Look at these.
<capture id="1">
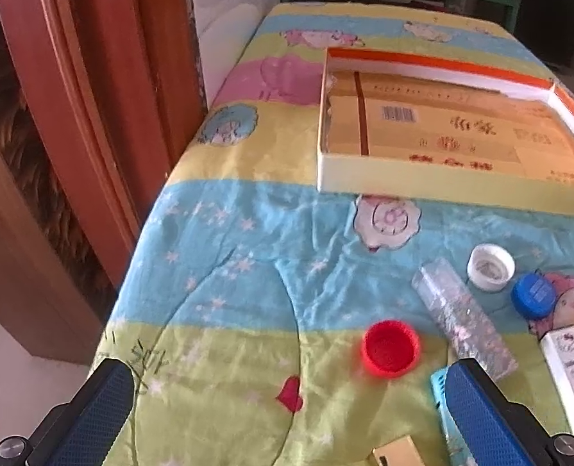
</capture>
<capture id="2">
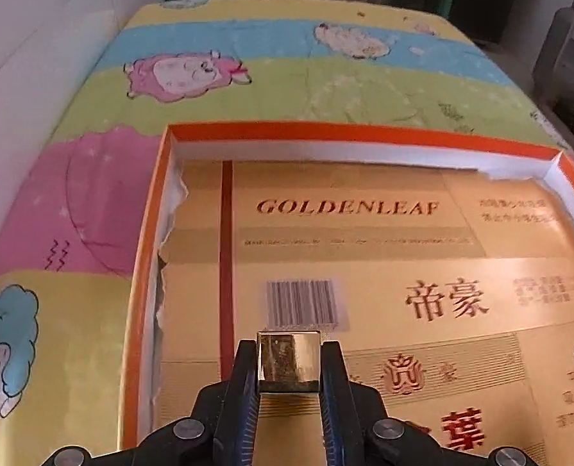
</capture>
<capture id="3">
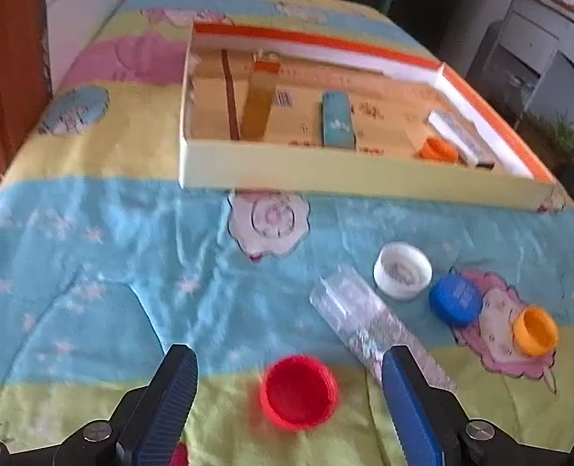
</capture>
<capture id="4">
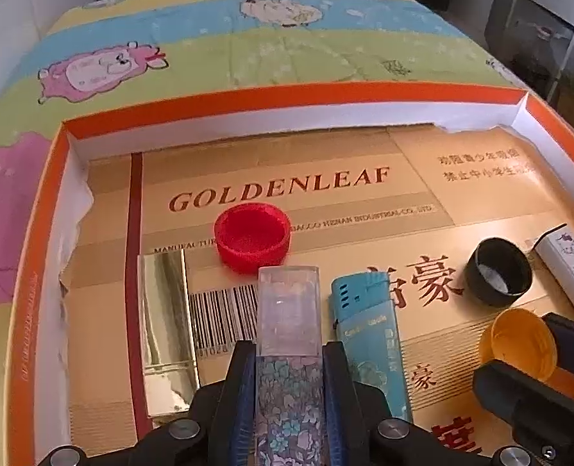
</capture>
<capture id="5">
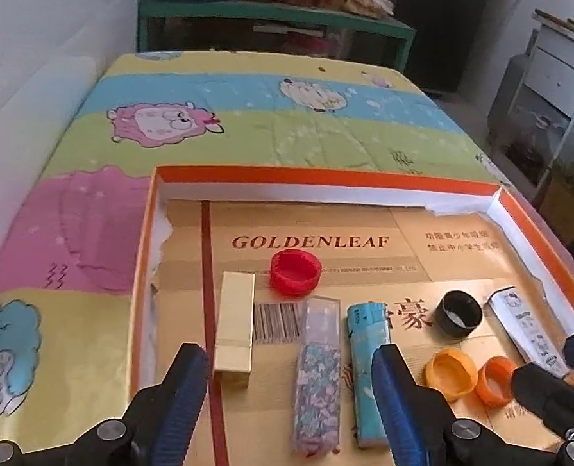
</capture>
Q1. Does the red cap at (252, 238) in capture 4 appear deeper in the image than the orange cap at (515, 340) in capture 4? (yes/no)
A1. Yes.

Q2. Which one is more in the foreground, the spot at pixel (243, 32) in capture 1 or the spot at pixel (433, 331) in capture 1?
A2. spot at pixel (433, 331) in capture 1

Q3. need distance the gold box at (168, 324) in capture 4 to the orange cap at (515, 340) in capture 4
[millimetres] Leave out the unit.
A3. 124

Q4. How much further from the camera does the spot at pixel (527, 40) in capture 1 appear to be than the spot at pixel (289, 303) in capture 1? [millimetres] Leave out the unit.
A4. 1641

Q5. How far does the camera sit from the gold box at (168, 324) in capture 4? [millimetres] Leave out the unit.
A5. 124

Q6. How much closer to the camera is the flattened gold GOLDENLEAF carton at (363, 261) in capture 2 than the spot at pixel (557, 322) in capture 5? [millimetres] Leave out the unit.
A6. 43

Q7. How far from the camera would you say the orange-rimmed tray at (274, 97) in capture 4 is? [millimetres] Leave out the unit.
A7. 205

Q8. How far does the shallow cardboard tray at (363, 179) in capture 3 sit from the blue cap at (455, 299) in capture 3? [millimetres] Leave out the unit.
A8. 95

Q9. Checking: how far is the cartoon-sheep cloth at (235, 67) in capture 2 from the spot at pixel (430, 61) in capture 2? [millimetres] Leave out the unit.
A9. 231

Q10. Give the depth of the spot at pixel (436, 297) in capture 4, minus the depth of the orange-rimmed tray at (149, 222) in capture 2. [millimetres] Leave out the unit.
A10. -27

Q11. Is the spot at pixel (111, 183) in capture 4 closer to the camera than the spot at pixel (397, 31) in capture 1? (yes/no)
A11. Yes.

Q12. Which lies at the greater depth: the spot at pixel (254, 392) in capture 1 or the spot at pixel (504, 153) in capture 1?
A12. spot at pixel (504, 153) in capture 1

